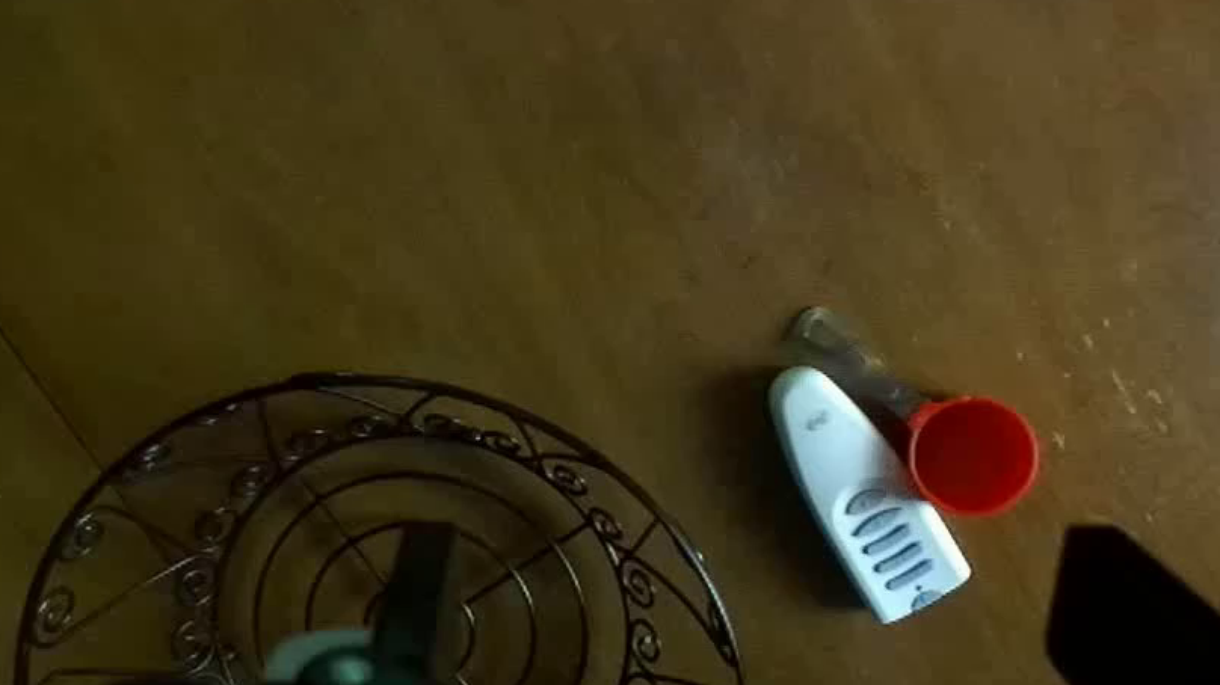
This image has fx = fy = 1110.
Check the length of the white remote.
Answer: 13.2 cm
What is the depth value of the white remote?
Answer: 51.0 cm
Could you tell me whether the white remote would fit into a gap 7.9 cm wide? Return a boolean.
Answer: true
